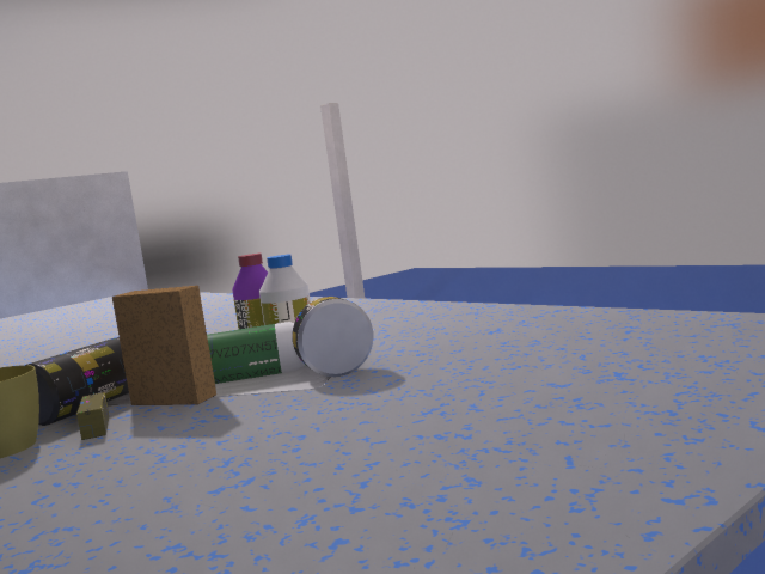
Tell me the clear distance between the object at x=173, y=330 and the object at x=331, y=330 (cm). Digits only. 8.9
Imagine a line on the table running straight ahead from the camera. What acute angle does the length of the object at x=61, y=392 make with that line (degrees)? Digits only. 29
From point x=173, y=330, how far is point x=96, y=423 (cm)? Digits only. 11.9
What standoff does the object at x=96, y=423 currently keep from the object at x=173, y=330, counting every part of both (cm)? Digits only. 3.5
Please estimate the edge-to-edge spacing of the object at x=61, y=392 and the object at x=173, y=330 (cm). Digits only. 1.8
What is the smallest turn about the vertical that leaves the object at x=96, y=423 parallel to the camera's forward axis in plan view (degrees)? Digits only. 17
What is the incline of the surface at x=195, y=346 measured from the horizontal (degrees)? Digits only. 90
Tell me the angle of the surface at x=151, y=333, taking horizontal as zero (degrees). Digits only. 90
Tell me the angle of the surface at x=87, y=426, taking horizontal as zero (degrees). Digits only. 90
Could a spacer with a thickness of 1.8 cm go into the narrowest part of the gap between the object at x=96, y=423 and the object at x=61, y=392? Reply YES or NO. NO
